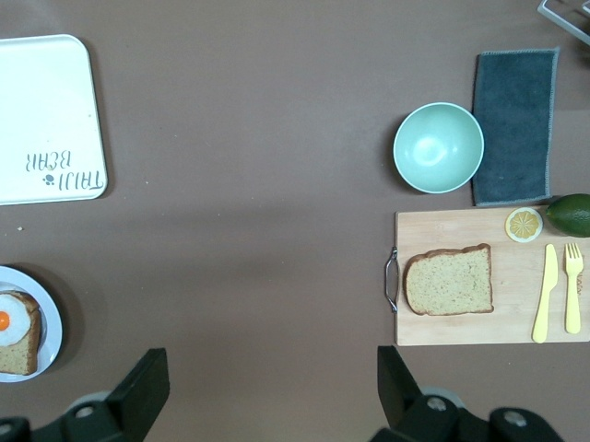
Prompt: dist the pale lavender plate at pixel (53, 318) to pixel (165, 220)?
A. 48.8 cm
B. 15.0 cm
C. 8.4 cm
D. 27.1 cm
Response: D.

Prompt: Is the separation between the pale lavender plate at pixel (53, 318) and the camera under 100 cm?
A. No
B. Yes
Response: B.

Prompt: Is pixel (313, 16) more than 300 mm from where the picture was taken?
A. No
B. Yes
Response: B.

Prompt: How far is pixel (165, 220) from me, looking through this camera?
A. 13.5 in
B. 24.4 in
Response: B.

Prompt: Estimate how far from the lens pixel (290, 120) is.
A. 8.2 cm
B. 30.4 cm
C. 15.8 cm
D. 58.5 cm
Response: D.

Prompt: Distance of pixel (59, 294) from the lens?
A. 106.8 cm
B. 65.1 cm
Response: B.

